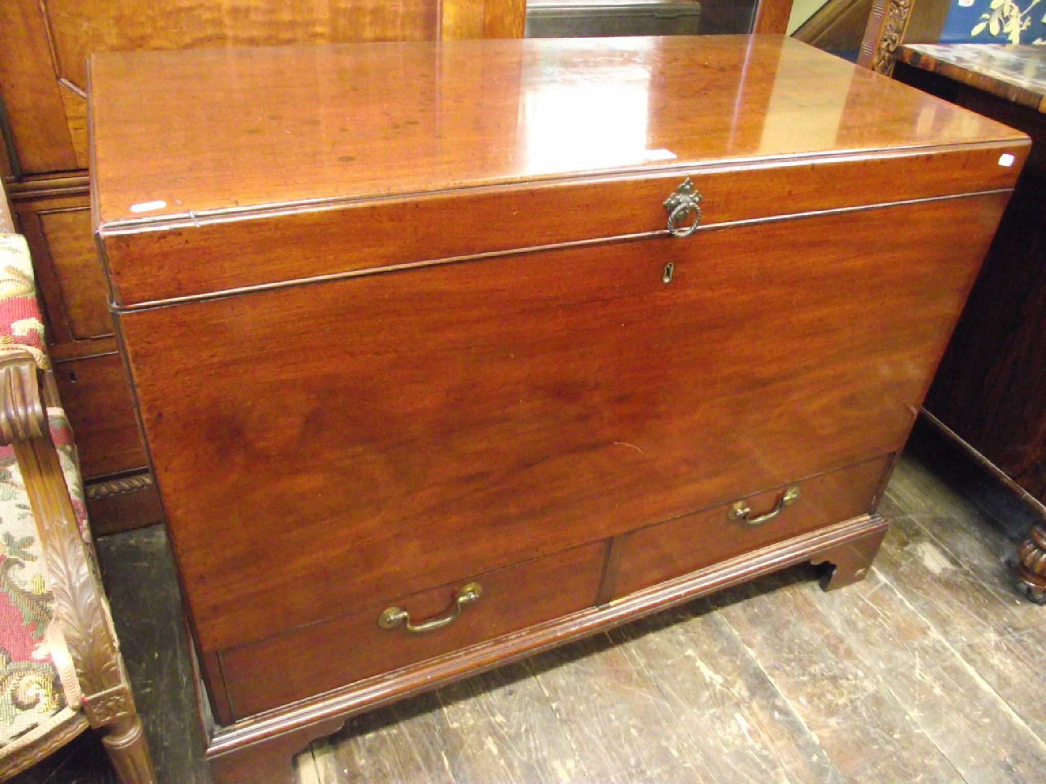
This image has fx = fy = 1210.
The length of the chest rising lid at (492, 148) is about 119cm.
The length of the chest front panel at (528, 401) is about 109cm.
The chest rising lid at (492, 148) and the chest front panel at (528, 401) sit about 33cm from each other.
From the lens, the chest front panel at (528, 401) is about 161cm away.
